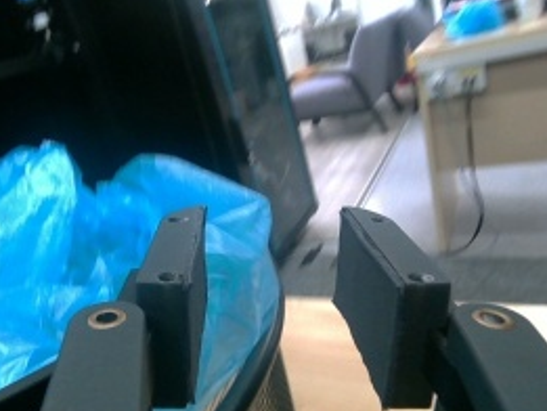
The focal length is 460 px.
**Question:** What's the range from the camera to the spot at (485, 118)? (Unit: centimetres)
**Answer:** It's about 149.1 cm away.

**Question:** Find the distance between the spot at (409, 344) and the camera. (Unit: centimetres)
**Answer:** It's about 7.7 cm away.

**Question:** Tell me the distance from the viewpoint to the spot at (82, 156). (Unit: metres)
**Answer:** Estimated at 1.432 m.

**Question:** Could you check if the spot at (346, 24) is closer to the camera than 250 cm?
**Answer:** Nope

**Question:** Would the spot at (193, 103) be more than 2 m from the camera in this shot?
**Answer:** Nope

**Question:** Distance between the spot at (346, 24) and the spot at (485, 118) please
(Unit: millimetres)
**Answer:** Somewhere around 3505 mm.

